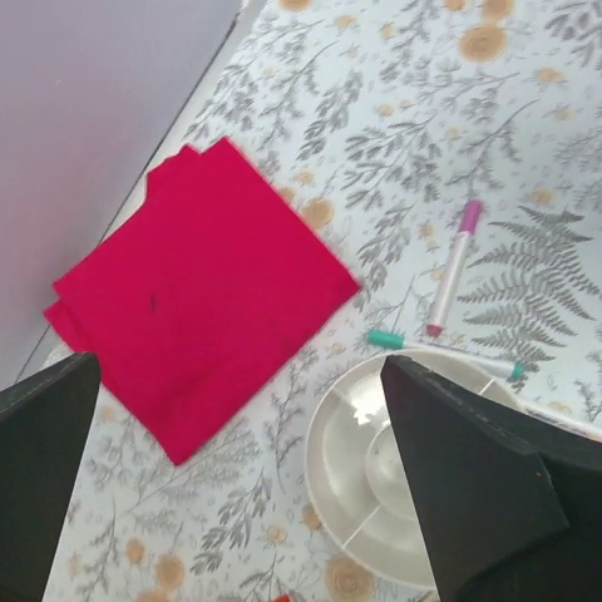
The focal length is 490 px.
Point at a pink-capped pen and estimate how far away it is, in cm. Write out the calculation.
Location: (445, 294)
Opposite edges: (432, 335), (475, 200)
Span in the image = √((475 - 432)² + (335 - 200)²) = 142 px
Actual span ≈ 12.3 cm
Depth = focal length · actual span / span in the image = 490 · 12.3 / 142 = 42.4 cm
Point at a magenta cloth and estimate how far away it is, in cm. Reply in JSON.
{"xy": [211, 287], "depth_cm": 46.6}
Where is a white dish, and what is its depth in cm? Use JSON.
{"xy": [378, 533], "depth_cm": 34.1}
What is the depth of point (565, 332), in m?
0.39
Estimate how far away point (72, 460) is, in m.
0.13
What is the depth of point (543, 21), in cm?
44.5
